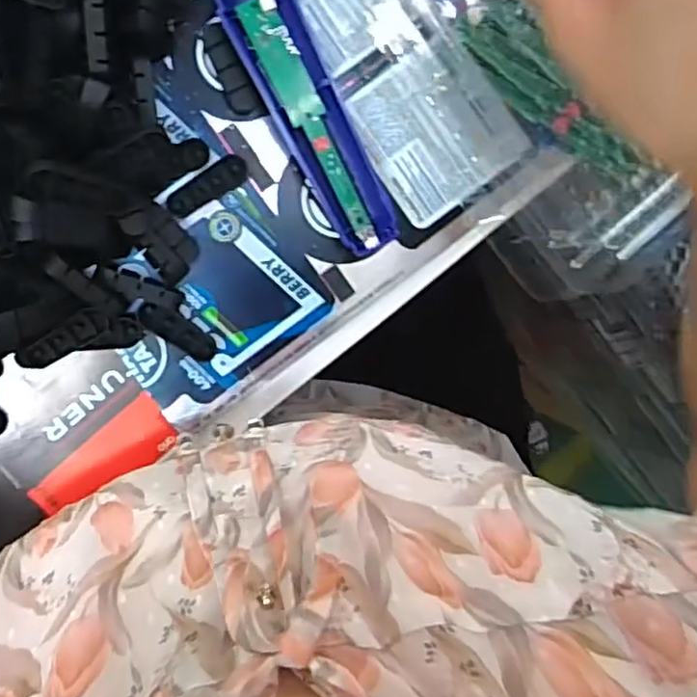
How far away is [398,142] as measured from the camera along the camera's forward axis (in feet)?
1.242

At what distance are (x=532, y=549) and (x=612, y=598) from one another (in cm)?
2.9

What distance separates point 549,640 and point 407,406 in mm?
264

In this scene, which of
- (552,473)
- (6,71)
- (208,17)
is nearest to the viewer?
(6,71)

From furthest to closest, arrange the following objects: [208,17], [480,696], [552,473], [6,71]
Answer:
1. [552,473]
2. [208,17]
3. [6,71]
4. [480,696]

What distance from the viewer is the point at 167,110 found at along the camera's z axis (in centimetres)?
35.1

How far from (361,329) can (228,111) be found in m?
0.142

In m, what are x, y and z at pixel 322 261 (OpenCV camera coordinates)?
(-0.016, -0.049, 0.378)

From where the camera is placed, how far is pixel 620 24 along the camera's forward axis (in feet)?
0.816

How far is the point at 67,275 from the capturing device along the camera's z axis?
32.0cm

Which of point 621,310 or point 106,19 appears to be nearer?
point 106,19

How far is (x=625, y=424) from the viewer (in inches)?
32.07

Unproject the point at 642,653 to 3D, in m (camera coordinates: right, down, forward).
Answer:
(0.089, 0.093, 0.231)

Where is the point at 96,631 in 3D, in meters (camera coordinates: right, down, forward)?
(-0.094, 0.104, 0.251)

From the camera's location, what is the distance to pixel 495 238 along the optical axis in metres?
0.400

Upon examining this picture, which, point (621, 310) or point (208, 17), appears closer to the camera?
point (208, 17)

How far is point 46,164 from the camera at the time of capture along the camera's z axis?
0.961 feet

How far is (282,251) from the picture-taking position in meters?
0.374

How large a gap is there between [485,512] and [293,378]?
5.80 inches

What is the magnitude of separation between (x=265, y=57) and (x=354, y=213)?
0.311ft

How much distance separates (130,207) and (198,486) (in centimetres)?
14.0

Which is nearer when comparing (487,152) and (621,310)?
(487,152)

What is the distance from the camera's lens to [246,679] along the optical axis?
21.1 centimetres
